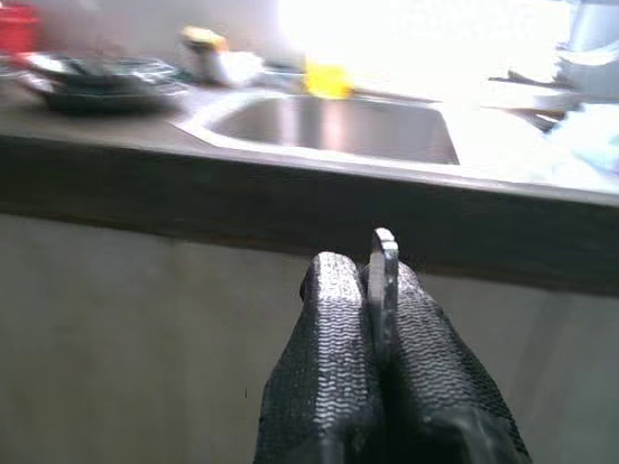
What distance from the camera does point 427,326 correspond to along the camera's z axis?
69mm

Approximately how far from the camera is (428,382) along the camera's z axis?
6.0cm

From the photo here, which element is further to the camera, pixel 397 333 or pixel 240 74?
pixel 240 74

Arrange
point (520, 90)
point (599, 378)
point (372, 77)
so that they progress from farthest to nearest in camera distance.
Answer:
point (372, 77), point (520, 90), point (599, 378)

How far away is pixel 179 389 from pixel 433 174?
384 millimetres

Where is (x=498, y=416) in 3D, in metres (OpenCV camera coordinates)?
(0.024, 0.024, 0.058)

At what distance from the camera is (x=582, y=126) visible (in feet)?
1.845

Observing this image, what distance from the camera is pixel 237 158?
40.7 centimetres

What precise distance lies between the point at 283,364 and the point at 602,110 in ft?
2.059

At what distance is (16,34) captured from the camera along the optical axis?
812 millimetres

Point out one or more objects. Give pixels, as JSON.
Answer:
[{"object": "spoon", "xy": [381, 269]}]

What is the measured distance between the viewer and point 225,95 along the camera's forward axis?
72.5 cm

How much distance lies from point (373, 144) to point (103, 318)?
56.1cm

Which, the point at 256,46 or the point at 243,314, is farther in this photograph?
the point at 256,46

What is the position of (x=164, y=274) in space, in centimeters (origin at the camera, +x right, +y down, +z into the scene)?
(-15.1, 4.4, 47.9)

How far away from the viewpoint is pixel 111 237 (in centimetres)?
47.1

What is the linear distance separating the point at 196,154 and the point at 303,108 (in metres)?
0.454

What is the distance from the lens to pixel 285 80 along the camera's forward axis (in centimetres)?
83.7
